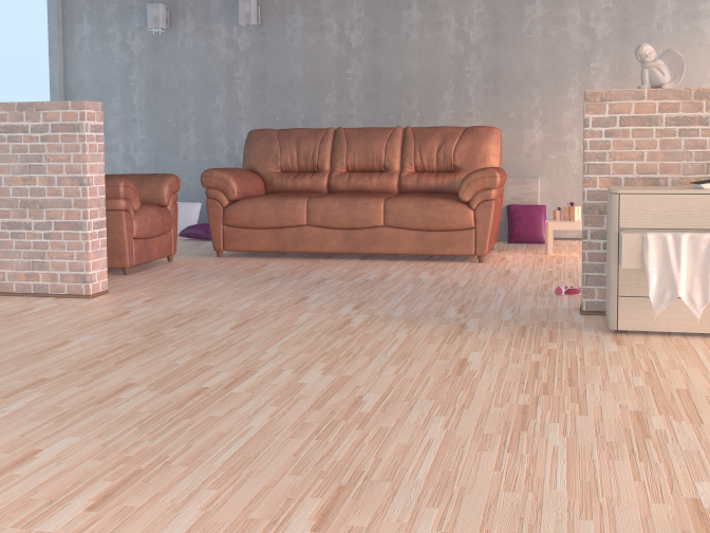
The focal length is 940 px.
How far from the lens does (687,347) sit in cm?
374

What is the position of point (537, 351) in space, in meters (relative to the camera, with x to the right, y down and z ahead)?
(0.71, 0.33, 3.68)

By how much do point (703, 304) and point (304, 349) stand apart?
1.58 m

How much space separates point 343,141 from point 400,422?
4813mm

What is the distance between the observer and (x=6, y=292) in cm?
515

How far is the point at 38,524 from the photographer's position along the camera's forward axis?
2022 mm

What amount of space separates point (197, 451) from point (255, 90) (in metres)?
6.35

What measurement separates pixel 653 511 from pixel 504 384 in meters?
1.12

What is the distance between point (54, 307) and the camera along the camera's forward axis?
477 cm

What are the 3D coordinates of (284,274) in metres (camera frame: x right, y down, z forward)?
(-0.45, 0.05, 5.96)

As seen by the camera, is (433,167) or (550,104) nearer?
(433,167)

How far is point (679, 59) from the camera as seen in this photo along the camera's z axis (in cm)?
427

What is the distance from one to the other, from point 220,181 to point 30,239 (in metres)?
1.95

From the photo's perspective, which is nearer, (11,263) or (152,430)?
(152,430)

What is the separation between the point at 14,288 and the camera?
5133 mm

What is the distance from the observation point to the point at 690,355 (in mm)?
3592

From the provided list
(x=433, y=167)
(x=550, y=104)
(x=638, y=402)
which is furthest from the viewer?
(x=550, y=104)

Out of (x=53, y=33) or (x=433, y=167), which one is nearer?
(x=433, y=167)

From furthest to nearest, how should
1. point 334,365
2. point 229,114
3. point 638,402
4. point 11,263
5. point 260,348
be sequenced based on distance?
1. point 229,114
2. point 11,263
3. point 260,348
4. point 334,365
5. point 638,402

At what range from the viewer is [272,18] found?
27.4 feet

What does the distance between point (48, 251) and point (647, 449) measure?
11.7ft

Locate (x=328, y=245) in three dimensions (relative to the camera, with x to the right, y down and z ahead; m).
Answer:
(-0.19, -0.15, 6.69)

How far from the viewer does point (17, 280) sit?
512 cm
